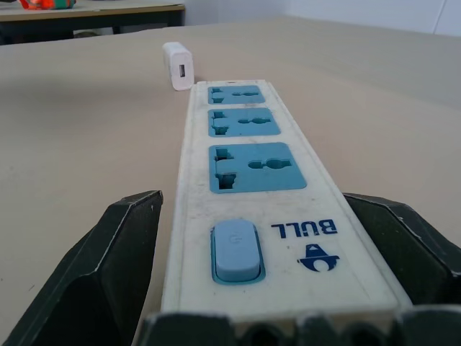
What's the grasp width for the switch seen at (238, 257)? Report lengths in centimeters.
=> That'd be about 1.1 centimeters.
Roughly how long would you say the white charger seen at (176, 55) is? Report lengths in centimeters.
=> I'd guess 5.1 centimeters.
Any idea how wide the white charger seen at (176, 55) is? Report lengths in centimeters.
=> About 2.7 centimeters, judging by the image.
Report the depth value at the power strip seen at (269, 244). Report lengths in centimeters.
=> Estimated at 7.6 centimeters.
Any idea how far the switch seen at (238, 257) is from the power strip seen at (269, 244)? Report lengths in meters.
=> I'd say 0.011 meters.
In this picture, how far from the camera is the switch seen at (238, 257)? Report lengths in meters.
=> Estimated at 0.069 meters.
